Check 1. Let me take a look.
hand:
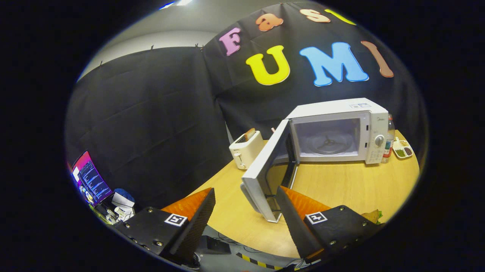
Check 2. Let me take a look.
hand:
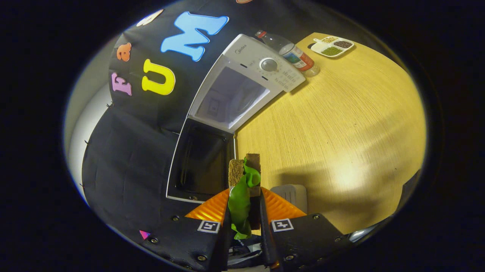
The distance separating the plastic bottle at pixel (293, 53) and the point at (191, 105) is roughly 0.382 m.
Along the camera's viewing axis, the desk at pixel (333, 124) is 0.208 m out.
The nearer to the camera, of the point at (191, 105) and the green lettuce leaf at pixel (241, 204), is the green lettuce leaf at pixel (241, 204).
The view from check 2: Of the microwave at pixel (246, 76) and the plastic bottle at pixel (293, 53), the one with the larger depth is the microwave.
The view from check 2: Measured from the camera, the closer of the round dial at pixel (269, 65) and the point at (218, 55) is the round dial at pixel (269, 65).
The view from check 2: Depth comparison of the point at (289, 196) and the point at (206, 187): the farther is the point at (206, 187).
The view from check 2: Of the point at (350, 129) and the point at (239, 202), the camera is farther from the point at (350, 129).
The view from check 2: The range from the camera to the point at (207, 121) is 0.493 m.
